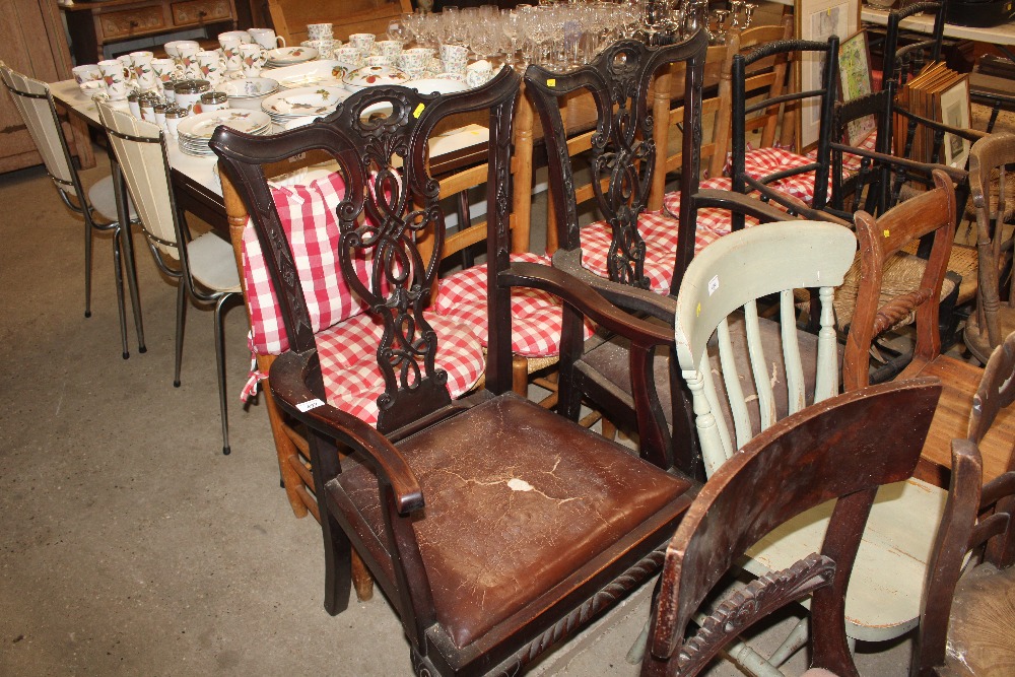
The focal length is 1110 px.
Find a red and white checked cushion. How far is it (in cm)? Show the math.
Position in the image: (310, 264)
Opposite edges: (277, 353), (326, 177)
Apparent size = √((326 − 277)² + (353 − 177)²) = 183 px
Physical size ≈ 38.9 cm
Depth = focal length × physical size ÷ apparent size = 1110 × 38.9 ÷ 183 = 236.0 cm
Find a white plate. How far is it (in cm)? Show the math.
Position in the image: (223, 118)
Opposite edges: (177, 127), (270, 118)
Apparent size = √((270 − 177)² + (127 − 118)²) = 93 px
Physical size ≈ 24.7 cm
Depth = focal length × physical size ÷ apparent size = 1110 × 24.7 ÷ 93 = 294.8 cm
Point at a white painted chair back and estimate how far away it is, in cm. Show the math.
Position in the image: (740, 290)
Opposite edges: (705, 471), (799, 221)
Apparent size = √((799 − 705)² + (471 − 221)²) = 267 px
Physical size ≈ 47.8 cm
Depth = focal length × physical size ÷ apparent size = 1110 × 47.8 ÷ 267 = 198.7 cm
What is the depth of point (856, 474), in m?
1.625
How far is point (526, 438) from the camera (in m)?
2.291
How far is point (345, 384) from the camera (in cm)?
240.3
